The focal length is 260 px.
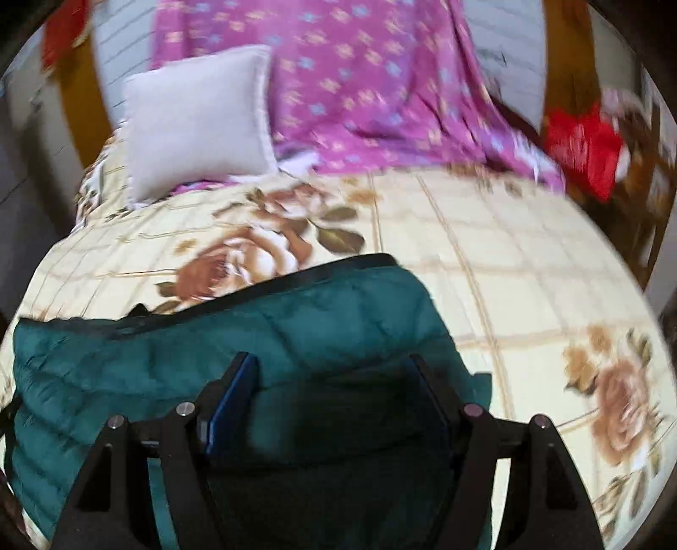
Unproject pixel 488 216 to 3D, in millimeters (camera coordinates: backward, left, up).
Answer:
(-332, -249, 112)

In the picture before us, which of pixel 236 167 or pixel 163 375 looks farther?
pixel 236 167

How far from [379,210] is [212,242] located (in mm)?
244

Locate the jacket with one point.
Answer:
(317,312)

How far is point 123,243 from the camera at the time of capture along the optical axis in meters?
0.379

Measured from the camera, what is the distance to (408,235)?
12.25 inches

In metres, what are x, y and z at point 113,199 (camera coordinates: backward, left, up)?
(-0.563, 0.663, 0.276)

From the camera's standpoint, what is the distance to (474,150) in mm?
545

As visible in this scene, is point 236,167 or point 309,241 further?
point 236,167

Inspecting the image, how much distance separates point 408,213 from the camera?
34.5 cm

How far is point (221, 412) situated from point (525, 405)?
224 millimetres

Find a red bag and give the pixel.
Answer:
(584,144)

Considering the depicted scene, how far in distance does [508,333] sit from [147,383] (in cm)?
30.5

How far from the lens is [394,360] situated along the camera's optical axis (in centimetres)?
13.2

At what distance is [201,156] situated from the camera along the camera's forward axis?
49.4 cm

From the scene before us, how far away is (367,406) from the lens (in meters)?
0.113

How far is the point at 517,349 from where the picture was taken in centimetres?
18.9

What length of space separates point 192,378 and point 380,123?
0.715m
